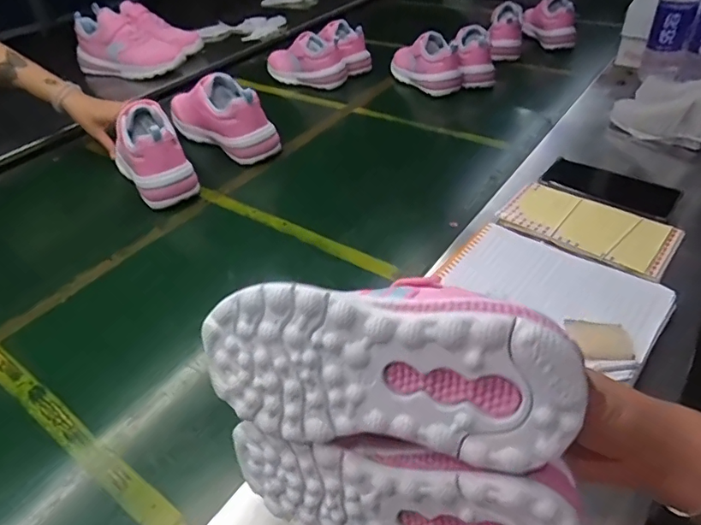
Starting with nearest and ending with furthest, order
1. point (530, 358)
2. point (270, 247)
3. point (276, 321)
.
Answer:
1. point (530, 358)
2. point (276, 321)
3. point (270, 247)

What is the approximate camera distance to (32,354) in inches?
22.35

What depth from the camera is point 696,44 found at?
2.668 ft

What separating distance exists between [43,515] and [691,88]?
942 mm

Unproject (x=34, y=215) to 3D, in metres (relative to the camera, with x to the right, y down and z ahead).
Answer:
(-0.621, -0.092, 0.974)

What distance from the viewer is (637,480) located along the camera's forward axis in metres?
0.291

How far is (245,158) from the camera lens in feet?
2.727

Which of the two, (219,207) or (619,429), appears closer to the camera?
(619,429)

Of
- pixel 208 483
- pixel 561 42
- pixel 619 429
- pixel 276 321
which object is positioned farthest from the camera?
pixel 561 42

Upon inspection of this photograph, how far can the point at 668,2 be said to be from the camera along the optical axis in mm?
811

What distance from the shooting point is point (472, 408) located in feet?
0.736

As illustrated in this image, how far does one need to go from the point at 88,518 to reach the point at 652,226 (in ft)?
2.196

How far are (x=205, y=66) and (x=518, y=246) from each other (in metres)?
0.876

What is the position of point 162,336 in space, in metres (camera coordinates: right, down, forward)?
(-0.225, 0.088, 0.592)

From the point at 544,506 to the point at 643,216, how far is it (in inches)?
19.79

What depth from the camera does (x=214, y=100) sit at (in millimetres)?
819

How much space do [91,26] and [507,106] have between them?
90.4cm

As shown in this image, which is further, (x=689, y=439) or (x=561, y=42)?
(x=561, y=42)

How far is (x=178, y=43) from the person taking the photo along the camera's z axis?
3.602ft

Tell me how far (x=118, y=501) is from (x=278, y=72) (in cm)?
89.8

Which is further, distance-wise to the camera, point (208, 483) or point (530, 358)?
point (208, 483)

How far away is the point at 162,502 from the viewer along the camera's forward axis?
420mm

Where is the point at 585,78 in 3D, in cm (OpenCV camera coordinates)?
(48.9, -38.5, 103.1)
